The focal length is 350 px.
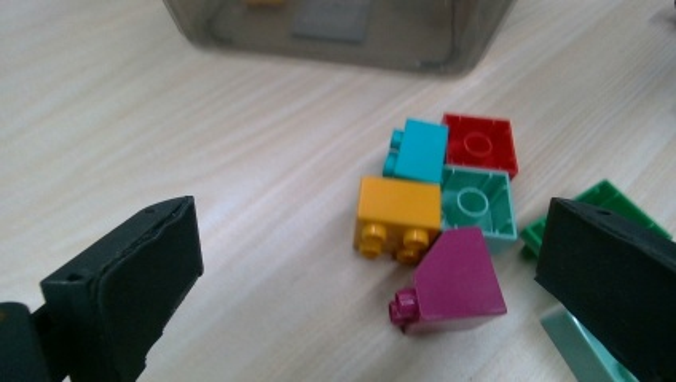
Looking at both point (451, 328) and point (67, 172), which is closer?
point (451, 328)

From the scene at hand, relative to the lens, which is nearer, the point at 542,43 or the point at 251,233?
the point at 251,233

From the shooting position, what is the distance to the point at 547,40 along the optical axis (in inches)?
9.29

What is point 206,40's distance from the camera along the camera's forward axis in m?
0.217

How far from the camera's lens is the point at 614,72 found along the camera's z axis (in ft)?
0.720

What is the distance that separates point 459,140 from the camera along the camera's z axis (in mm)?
167

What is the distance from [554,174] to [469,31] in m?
0.088

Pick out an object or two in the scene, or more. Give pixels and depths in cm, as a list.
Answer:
- turquoise brick (420,148): 14.7 cm
- yellow-orange studded brick (397,212): 13.2 cm
- dark green brick (609,196): 14.7 cm
- pale green square brick (477,206): 15.1 cm
- red square brick (480,144): 16.5 cm
- magenta sloped plastic brick (451,282): 11.9 cm

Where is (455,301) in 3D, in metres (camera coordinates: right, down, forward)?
(0.039, 0.037, 0.116)

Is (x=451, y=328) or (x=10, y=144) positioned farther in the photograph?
(x=10, y=144)

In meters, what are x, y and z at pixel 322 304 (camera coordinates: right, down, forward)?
(-0.006, 0.048, 0.145)

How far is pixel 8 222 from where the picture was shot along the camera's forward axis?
16.3cm

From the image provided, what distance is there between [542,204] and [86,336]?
7.20 inches

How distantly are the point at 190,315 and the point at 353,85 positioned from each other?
0.152 m

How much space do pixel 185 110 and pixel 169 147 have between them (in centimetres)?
2.7

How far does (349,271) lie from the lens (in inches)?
5.98

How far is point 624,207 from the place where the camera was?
14.4 centimetres

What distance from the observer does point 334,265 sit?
154 millimetres
